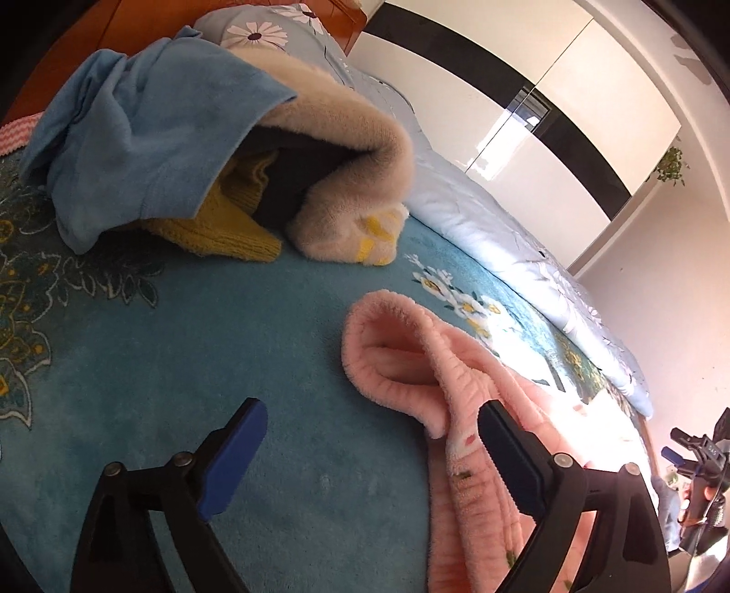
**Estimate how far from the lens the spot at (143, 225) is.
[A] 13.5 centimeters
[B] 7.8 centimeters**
[A]

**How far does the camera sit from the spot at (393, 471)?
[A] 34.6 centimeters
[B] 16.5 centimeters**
[B]

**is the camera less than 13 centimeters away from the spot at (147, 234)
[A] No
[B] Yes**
[A]

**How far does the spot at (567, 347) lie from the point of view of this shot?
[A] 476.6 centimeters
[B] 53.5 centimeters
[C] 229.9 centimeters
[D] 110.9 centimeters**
[B]

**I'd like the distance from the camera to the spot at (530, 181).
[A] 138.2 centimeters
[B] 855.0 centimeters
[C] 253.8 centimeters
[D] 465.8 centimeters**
[A]

